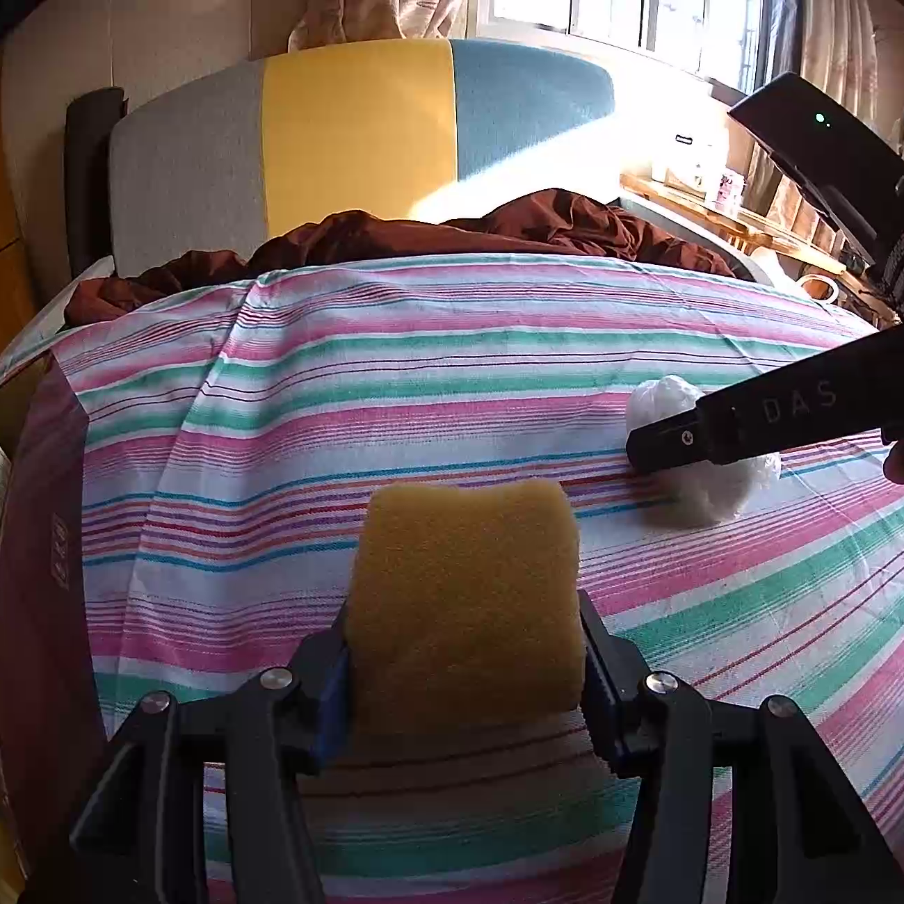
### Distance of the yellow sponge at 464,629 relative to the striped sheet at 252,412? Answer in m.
0.167

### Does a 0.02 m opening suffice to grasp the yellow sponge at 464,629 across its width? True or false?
False

